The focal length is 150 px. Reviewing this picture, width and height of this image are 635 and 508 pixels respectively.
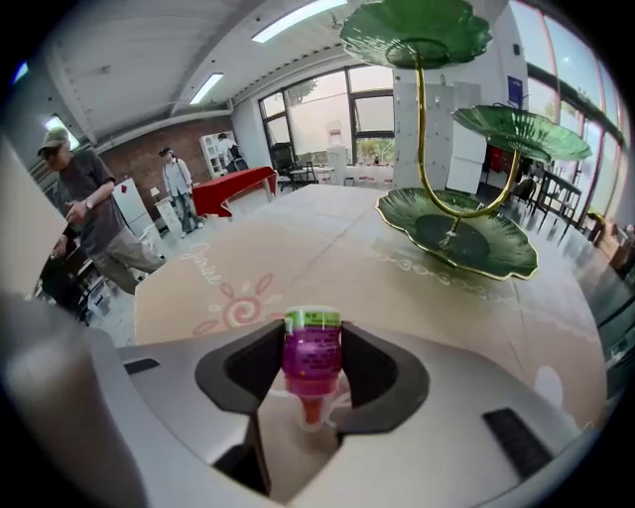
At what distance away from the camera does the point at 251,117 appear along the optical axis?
3237 mm

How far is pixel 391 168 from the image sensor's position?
7.735 ft

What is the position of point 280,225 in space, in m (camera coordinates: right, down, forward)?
(-0.069, -0.050, 0.294)

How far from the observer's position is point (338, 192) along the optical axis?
0.409 meters

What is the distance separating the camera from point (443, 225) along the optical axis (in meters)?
0.194

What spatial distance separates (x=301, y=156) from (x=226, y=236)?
168.23 inches

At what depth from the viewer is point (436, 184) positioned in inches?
75.77

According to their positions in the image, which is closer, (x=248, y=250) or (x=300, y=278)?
(x=300, y=278)

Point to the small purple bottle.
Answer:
(313,359)

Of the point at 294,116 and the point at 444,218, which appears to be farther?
the point at 294,116

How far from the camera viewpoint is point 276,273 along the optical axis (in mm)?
188

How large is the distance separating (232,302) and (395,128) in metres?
2.889

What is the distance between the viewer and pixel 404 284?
0.147 metres

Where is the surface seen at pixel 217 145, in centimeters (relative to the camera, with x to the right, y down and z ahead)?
(-276.1, -300.6, 330.9)

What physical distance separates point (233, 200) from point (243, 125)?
168.43 inches

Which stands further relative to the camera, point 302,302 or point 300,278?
point 300,278

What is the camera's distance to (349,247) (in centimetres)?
20.9

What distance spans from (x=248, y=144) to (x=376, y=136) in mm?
3688
